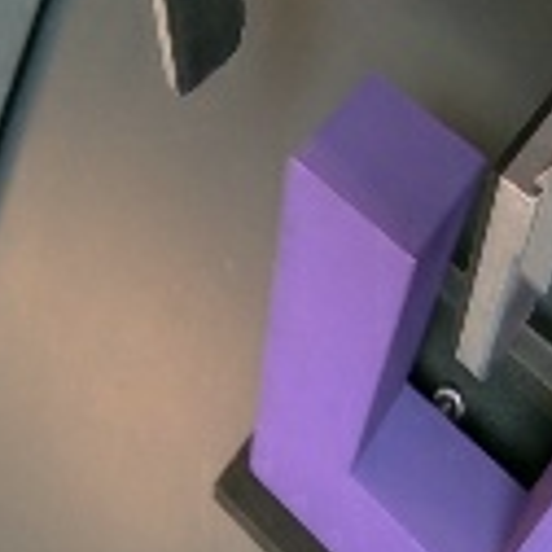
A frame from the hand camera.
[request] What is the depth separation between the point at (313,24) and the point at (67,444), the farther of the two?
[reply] 4.6 centimetres
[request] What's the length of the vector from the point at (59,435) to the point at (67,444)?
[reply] 0.5 centimetres
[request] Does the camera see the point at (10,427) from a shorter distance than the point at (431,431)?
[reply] no
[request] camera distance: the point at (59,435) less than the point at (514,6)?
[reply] no
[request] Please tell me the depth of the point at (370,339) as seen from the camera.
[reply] 14.6 centimetres
